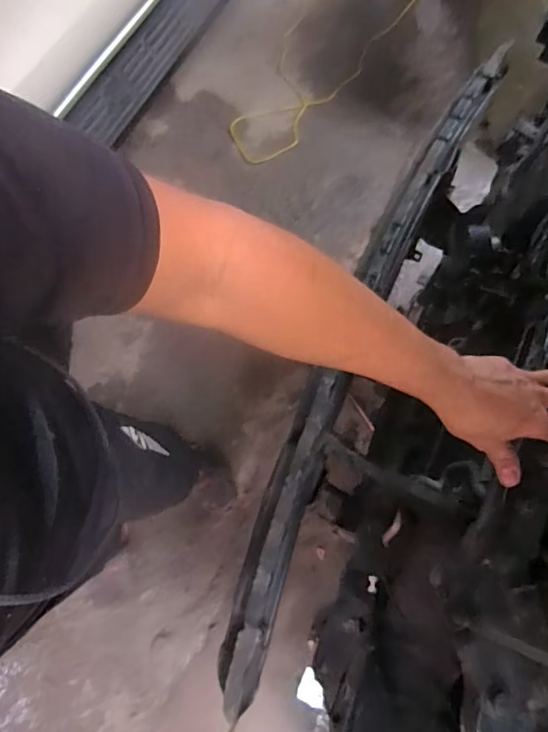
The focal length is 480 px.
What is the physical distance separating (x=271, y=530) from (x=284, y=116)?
5.089 feet

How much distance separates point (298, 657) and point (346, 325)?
113.3cm

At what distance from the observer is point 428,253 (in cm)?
141.3

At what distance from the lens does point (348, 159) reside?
1.663 metres

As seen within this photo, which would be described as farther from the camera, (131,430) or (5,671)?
(5,671)

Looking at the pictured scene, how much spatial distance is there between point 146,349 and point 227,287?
1170mm

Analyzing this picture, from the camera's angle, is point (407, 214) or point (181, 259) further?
point (407, 214)

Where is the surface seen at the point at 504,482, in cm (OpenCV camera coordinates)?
(21.8, 10.9, 46.7)

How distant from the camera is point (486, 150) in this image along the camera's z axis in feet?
5.567

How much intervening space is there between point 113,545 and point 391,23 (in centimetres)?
213.1

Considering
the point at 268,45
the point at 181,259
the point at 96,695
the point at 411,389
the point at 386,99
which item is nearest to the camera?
the point at 181,259

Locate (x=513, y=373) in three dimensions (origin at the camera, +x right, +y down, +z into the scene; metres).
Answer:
(0.220, 0.006, 0.448)

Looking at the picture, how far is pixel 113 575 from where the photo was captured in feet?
4.033

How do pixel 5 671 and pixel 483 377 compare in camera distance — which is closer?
pixel 483 377

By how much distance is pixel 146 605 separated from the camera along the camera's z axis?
47.74 inches

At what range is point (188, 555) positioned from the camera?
125.3 centimetres

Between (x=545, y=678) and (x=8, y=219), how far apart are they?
0.506 metres

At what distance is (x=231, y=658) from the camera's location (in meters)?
0.646

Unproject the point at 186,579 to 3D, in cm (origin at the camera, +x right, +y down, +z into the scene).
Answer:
(-21.8, 52.9, 123.6)

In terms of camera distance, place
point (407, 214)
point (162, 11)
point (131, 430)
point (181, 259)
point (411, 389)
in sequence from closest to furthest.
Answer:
point (181, 259)
point (411, 389)
point (131, 430)
point (407, 214)
point (162, 11)

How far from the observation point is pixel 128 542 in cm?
125.4

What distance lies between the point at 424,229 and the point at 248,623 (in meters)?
0.913

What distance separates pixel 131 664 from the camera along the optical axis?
1.173 metres
